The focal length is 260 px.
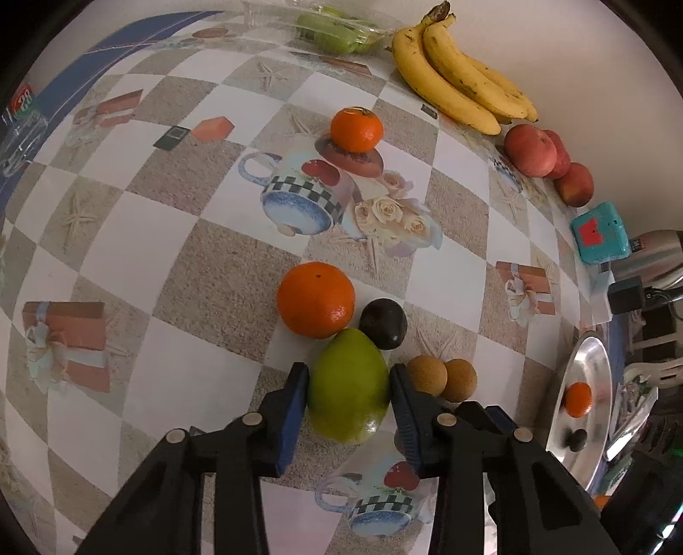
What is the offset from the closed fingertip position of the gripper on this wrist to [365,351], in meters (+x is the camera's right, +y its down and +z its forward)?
(0.009, -0.012, -0.016)

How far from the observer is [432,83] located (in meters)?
0.20

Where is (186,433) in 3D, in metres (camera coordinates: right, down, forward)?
(-0.052, 0.043, 0.066)

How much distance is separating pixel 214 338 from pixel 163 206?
88mm

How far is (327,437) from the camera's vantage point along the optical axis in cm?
10.9

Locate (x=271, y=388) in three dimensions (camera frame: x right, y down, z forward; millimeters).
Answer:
(-38, 45, 125)

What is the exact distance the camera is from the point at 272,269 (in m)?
0.14

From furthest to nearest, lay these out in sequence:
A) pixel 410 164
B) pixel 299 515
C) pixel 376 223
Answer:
pixel 410 164, pixel 376 223, pixel 299 515

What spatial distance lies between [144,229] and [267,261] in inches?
3.22

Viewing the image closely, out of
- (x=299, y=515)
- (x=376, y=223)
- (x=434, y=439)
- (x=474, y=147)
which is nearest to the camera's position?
(x=434, y=439)

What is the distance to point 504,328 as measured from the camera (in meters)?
0.18

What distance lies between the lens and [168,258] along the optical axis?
0.12 meters

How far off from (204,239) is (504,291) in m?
0.22

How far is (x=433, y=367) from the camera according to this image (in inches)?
5.25

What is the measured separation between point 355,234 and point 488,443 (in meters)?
0.13

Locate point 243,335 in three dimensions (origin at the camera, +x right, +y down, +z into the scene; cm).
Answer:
(-5.2, 1.8, 12.7)

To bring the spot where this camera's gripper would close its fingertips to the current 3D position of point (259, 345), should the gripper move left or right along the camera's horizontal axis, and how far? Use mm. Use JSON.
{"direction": "left", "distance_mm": 44}

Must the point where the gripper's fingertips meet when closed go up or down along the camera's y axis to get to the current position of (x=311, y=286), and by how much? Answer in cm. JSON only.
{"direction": "up", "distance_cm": 4.1}

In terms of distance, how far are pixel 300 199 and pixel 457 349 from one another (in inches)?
5.60

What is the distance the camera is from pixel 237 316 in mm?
127

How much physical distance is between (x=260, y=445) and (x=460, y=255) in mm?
179

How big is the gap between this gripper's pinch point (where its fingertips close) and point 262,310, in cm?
5.3

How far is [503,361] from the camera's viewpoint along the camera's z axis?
0.587 feet

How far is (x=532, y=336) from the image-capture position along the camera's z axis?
0.646ft

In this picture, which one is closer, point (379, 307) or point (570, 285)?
point (379, 307)

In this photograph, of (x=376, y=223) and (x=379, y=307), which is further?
(x=376, y=223)
